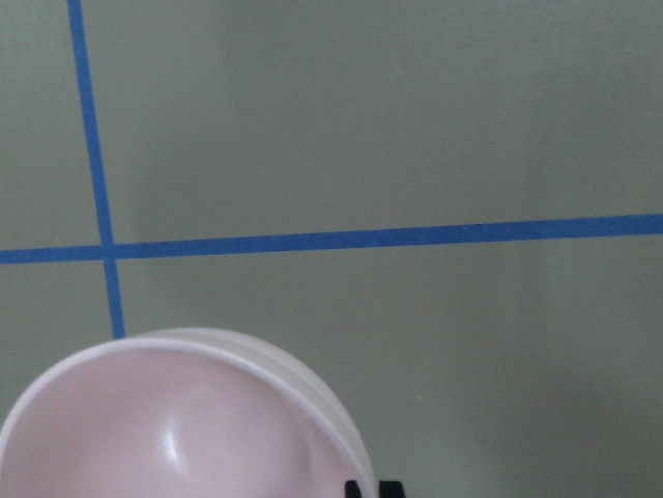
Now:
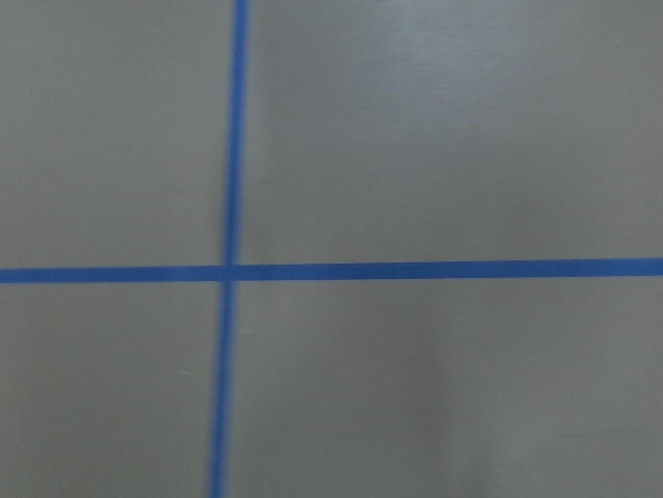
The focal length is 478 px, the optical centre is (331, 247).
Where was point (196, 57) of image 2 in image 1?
out of view
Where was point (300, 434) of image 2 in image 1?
out of view
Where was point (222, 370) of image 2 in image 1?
out of view
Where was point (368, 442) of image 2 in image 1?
out of view
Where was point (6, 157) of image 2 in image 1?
[436, 76]
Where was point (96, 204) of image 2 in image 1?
[575, 134]
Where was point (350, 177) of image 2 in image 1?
out of view
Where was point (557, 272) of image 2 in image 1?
out of view
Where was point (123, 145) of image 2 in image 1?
[617, 51]
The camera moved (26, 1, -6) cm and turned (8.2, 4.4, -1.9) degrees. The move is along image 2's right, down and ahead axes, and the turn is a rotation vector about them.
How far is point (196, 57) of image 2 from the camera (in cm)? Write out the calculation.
Same point in image 1: out of view, so can't triangulate
Depth by eye: about 30.8 cm
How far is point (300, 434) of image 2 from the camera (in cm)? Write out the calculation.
Same point in image 1: out of view, so can't triangulate
Depth by eye: about 29.0 cm
